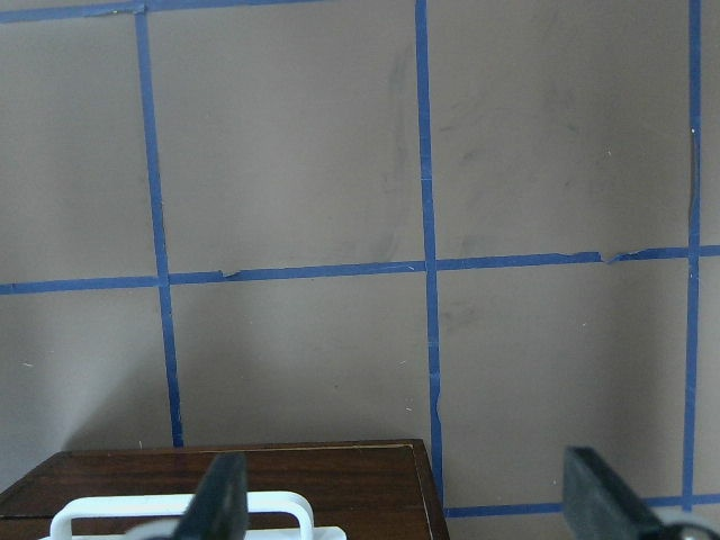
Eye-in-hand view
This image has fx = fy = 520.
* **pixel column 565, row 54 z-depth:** 0.450 metres
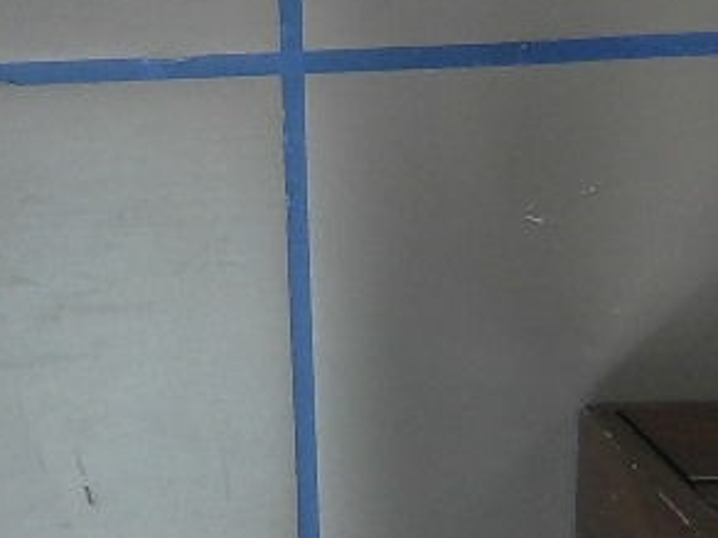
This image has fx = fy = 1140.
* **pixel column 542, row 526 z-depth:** 0.522 metres
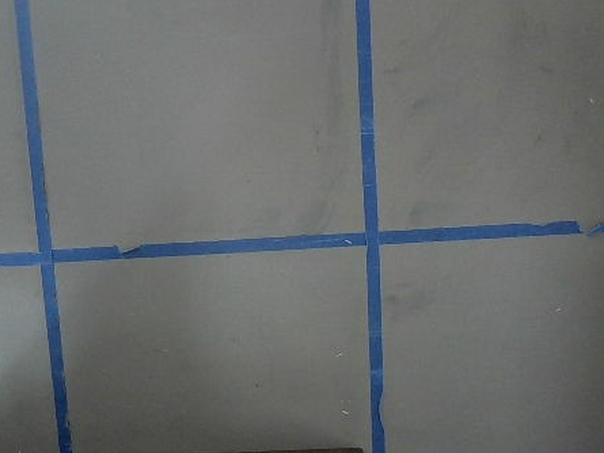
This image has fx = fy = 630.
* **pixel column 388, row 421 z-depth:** 0.480 metres
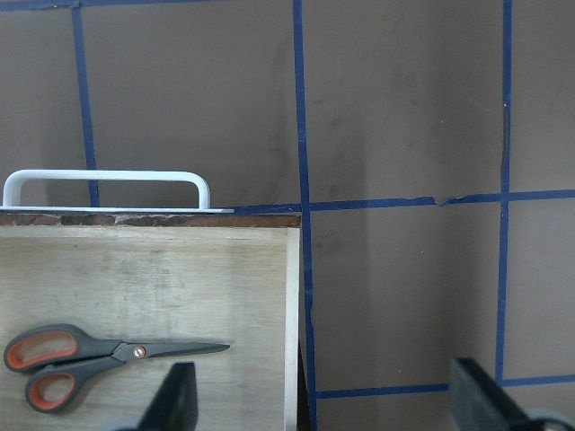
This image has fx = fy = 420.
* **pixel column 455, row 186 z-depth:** 0.490 metres
